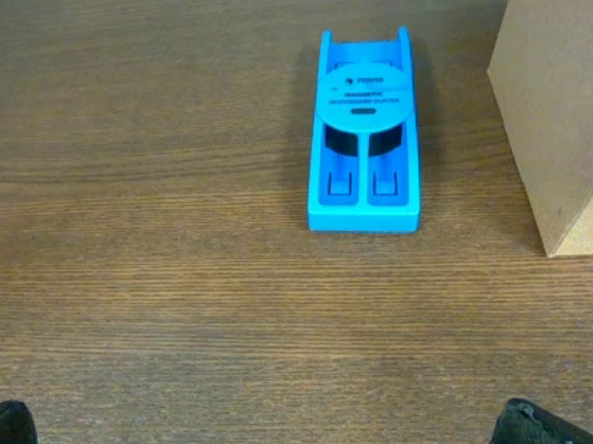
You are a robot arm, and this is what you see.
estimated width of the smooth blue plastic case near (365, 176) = 5 centimetres
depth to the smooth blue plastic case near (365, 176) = 23 centimetres
